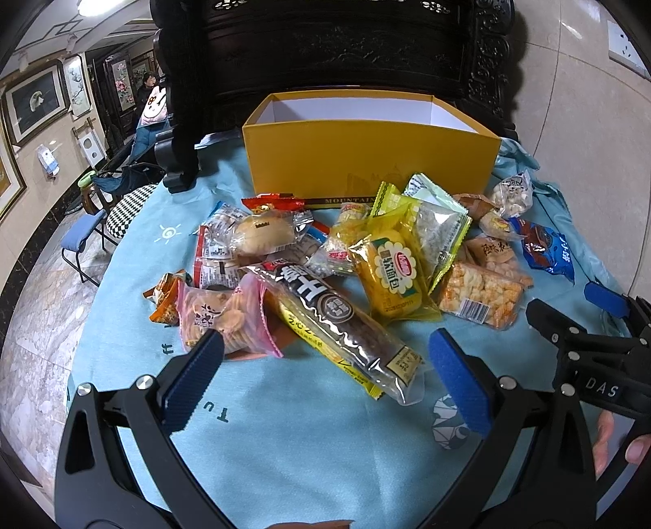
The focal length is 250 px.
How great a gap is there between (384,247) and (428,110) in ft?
1.30

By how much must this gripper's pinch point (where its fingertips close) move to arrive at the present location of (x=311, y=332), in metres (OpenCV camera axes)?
(-0.010, 0.023, 0.059)

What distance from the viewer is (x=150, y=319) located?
201 mm

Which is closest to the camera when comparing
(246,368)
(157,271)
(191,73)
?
(246,368)

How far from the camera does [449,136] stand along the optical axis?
24.3cm

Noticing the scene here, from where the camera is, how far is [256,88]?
0.43m

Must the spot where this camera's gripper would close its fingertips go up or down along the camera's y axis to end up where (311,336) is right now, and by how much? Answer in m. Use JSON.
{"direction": "down", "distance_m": 0.027}

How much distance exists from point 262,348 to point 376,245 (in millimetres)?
120

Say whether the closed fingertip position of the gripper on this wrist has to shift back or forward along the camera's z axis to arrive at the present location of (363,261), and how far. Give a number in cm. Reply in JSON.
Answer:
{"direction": "forward", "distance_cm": 6.5}

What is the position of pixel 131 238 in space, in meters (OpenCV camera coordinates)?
(-0.304, -0.031, 0.305)

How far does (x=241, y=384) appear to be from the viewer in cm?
17.7

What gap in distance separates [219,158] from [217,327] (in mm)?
375

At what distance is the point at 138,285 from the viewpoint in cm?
24.5

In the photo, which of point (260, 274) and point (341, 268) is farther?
point (341, 268)

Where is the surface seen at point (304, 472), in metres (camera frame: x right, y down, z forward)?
(-0.015, 0.154, 0.130)

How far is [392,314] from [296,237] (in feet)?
0.38

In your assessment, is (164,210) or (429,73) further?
(429,73)

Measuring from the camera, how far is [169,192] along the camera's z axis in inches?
15.24

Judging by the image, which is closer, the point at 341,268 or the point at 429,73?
the point at 341,268

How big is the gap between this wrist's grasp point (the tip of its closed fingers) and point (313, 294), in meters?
0.05

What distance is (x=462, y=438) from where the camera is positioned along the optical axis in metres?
0.14

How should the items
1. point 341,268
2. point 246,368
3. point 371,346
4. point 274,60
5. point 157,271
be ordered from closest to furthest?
1. point 371,346
2. point 246,368
3. point 341,268
4. point 157,271
5. point 274,60

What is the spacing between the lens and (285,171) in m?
0.28

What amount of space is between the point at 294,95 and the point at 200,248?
1.117 ft

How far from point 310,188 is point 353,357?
214 mm

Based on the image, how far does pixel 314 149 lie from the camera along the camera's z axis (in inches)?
10.20

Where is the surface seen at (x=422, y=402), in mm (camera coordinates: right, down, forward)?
(78, 115, 165)
